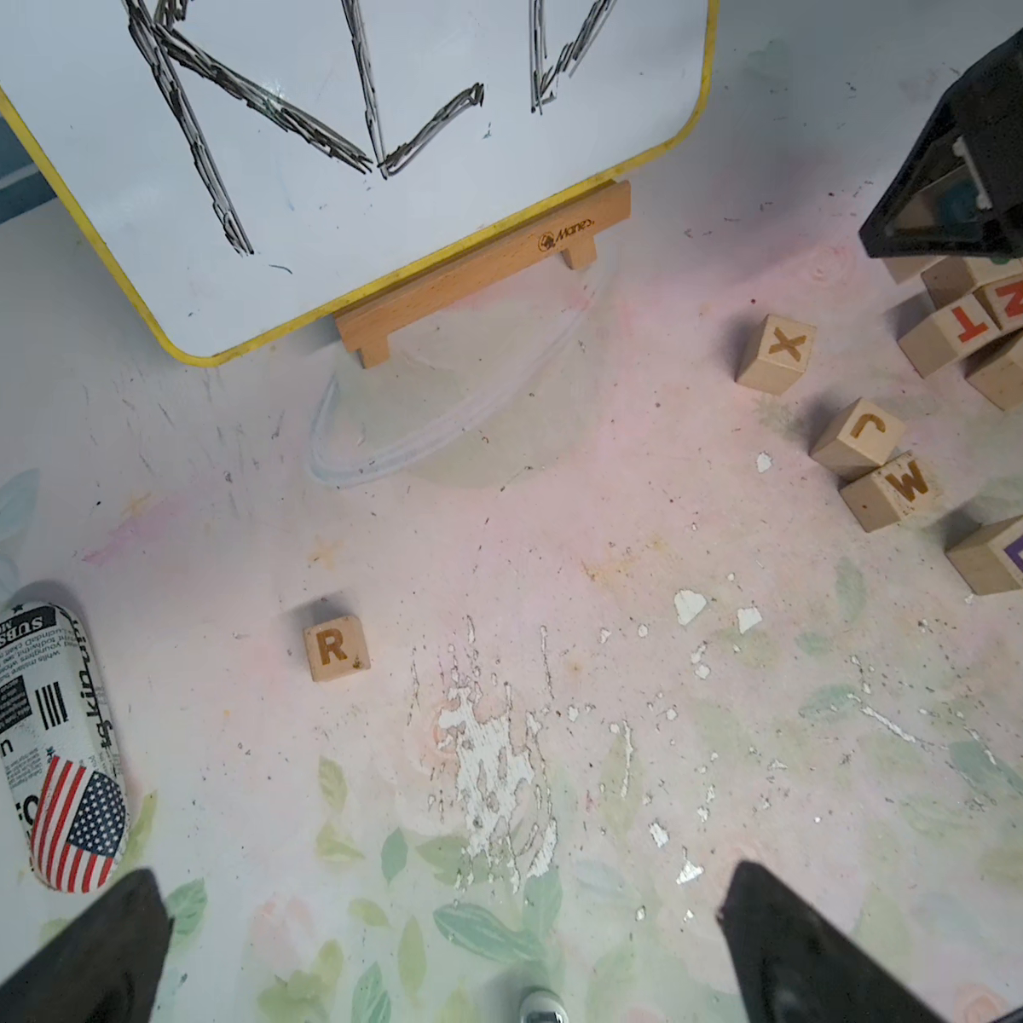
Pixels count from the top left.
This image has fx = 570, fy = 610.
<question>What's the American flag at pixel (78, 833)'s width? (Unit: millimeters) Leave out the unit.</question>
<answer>49</answer>
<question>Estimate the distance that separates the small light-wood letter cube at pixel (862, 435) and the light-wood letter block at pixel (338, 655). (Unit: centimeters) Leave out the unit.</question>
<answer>32.4</answer>
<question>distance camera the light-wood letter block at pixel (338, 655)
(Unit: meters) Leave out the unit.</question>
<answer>0.329</answer>
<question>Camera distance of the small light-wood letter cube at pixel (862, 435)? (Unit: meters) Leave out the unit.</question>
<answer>0.331</answer>
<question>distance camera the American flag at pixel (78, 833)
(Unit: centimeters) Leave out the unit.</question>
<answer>32.0</answer>
